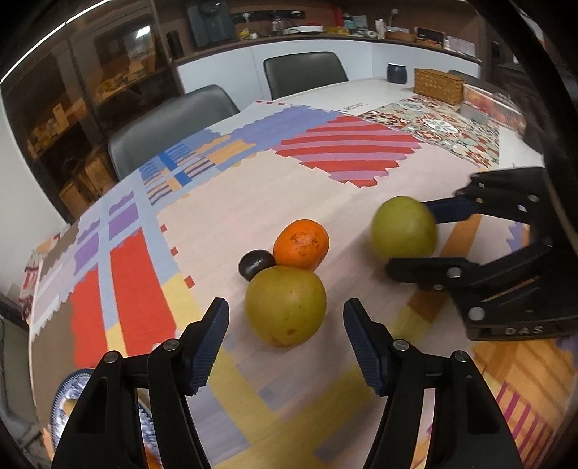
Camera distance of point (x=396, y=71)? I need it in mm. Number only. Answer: 589
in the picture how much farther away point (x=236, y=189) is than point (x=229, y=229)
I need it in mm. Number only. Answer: 44
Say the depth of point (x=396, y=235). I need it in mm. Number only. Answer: 115
